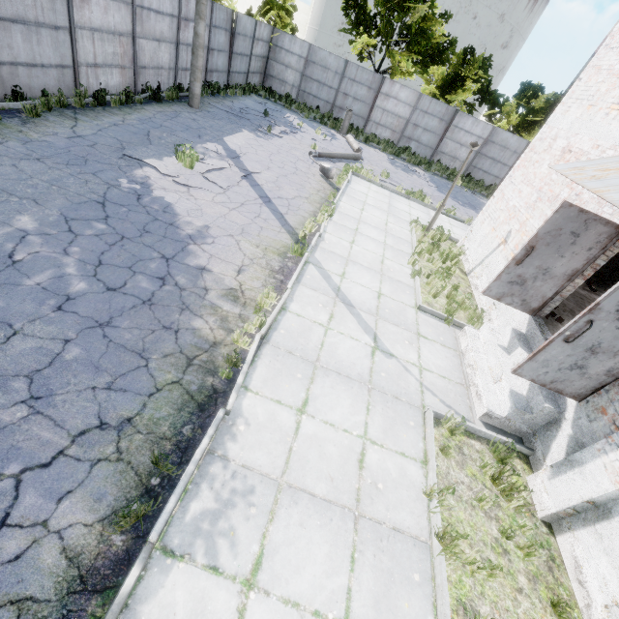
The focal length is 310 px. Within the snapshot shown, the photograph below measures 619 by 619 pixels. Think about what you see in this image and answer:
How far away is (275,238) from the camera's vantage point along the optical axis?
26.2 ft

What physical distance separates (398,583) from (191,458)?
2.69 metres

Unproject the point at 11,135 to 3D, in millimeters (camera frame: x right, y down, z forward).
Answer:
(-7159, -4165, 7426)

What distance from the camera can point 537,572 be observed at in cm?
398

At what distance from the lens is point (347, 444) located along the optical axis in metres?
4.41

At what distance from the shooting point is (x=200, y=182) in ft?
29.0

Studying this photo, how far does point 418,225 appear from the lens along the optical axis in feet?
37.9

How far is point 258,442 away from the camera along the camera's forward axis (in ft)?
13.2

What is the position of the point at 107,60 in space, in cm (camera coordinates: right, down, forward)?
(-714, -882, 1096)

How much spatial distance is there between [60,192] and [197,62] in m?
10.3

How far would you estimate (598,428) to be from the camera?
14.7ft

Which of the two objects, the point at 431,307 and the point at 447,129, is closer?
the point at 431,307

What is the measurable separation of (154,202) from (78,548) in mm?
6732

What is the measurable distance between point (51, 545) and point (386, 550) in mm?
3370

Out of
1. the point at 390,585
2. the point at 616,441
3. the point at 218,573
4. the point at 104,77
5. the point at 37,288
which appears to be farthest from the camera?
the point at 104,77

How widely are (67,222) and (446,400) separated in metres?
7.84

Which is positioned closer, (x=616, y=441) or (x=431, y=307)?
(x=616, y=441)

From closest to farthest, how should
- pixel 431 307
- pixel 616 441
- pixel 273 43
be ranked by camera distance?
pixel 616 441, pixel 431 307, pixel 273 43

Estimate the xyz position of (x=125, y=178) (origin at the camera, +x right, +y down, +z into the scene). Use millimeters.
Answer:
(-4593, -3267, 7715)

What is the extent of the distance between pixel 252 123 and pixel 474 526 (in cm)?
1752

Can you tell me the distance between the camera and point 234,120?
14859 mm

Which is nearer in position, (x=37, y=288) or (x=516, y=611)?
(x=516, y=611)

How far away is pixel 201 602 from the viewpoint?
280cm
